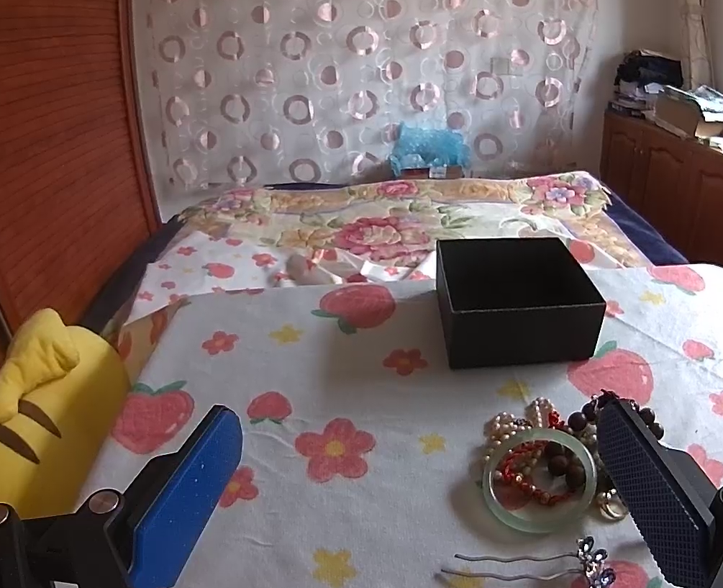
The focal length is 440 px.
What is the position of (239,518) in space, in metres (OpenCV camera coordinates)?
(-0.081, 0.142, 0.249)

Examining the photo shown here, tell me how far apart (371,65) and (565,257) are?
1886 mm

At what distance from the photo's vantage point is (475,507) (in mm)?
243

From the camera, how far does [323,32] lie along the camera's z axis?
184.2 cm

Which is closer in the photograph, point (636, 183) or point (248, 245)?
point (248, 245)

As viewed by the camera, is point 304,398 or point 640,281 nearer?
point 304,398

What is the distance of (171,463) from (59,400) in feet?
1.79

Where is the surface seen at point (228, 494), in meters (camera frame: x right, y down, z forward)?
(-0.092, 0.133, 0.265)

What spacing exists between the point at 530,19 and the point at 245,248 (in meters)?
1.76

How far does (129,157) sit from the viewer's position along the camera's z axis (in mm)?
1152

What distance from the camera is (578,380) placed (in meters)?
0.32

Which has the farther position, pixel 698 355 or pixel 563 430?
pixel 698 355

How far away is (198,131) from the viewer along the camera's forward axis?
6.817ft

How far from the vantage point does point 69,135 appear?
84.5 centimetres

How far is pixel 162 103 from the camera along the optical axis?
1.99 m

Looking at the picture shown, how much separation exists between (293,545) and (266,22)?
2175 mm

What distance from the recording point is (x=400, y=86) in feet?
6.57
